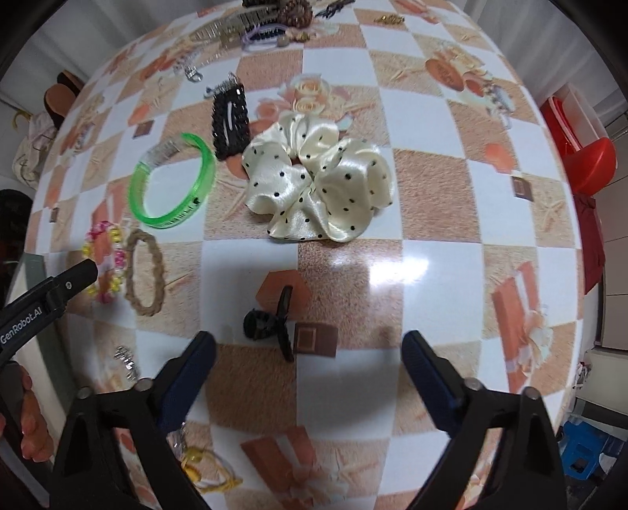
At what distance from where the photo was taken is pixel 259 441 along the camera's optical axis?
13.4 centimetres

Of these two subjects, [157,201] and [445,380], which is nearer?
[445,380]

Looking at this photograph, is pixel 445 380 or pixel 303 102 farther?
pixel 303 102

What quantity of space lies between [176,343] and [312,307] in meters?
0.099

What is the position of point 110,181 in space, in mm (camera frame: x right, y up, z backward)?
(-192, 84, -165)

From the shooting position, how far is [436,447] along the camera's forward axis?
4.82 inches

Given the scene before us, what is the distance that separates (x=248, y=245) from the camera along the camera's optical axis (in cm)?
14.7

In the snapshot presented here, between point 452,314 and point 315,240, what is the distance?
10.0 centimetres

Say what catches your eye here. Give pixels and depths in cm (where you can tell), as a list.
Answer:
- scrunchie (317, 181): 10.4 cm
- red container (575, 146)
- black snap-clip card (230, 126): 14.9 cm

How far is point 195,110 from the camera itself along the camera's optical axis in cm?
16.4

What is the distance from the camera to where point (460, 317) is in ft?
0.433

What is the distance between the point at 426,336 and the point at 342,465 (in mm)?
109

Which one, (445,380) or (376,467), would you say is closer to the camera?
(445,380)

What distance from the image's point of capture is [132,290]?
0.498ft

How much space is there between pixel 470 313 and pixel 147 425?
17.6 centimetres

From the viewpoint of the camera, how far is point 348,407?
13.3 cm

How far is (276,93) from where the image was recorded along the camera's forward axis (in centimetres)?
15.9

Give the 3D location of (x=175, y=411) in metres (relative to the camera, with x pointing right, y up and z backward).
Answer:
(-0.047, -0.051, -0.065)
